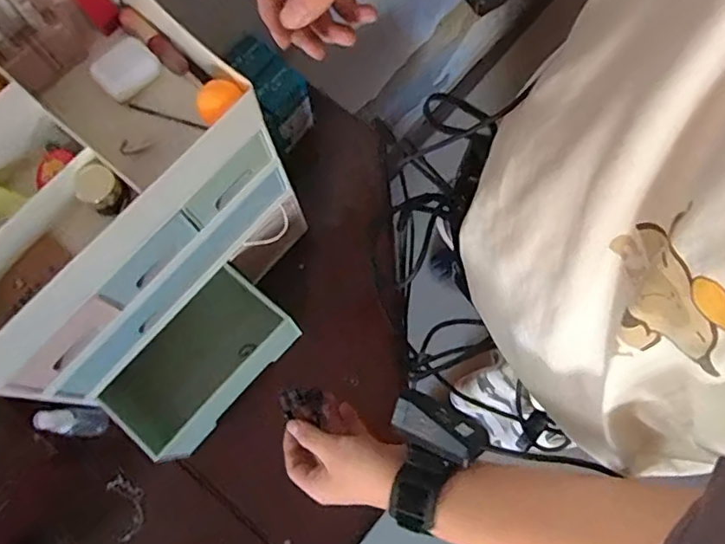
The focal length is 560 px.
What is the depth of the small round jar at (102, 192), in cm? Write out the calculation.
Edges: (77, 170), (124, 208)
True size: about 4.9 cm
Size in the image = sqrt((124 - 77)^2 + (208 - 170)^2) = 60 px
Distance = focal length * true size / size in the image = 560 * 4.9 / 60 = 45.7 cm
